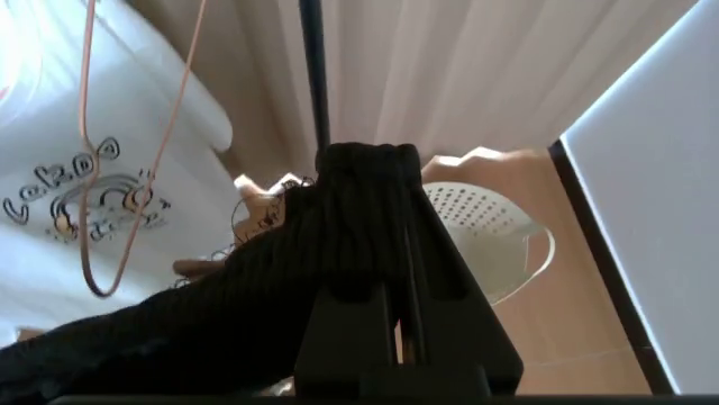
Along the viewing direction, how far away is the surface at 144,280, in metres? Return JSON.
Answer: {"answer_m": 0.767}
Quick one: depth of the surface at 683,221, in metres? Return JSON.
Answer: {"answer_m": 1.023}
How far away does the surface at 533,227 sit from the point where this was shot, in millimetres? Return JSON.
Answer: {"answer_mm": 1094}
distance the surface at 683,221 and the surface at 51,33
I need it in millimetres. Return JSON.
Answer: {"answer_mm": 1422}
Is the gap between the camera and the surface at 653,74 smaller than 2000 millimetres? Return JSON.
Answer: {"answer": true}
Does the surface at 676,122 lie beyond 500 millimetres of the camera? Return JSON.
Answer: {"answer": true}
